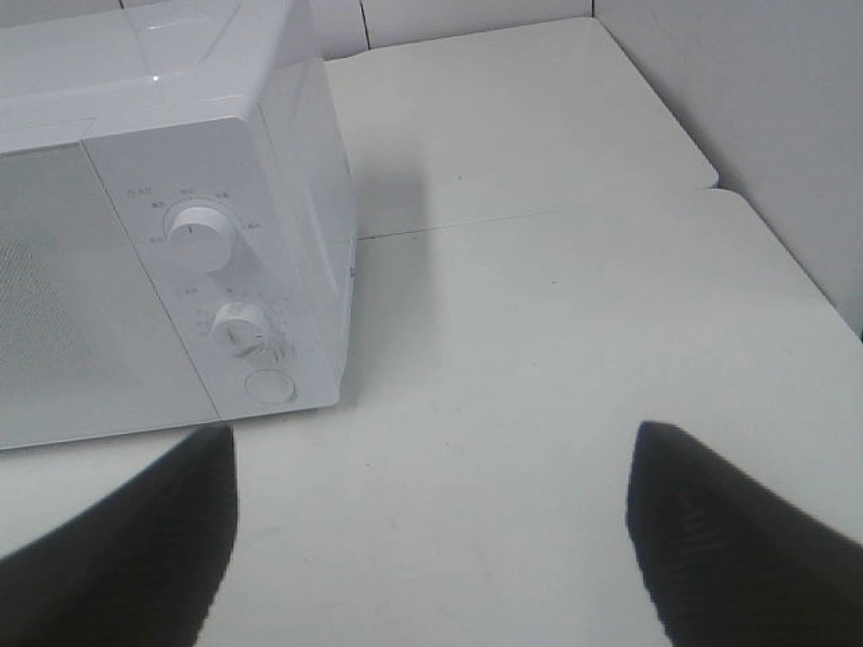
> For my lab report, what is the width of the timer knob at pixel (202, 235)?
(a) 9 millimetres (b) 18 millimetres (c) 37 millimetres
c
> Could you tell me the width of the round button at pixel (271, 387)?
(a) 21 millimetres (b) 13 millimetres (c) 57 millimetres (d) 35 millimetres
d
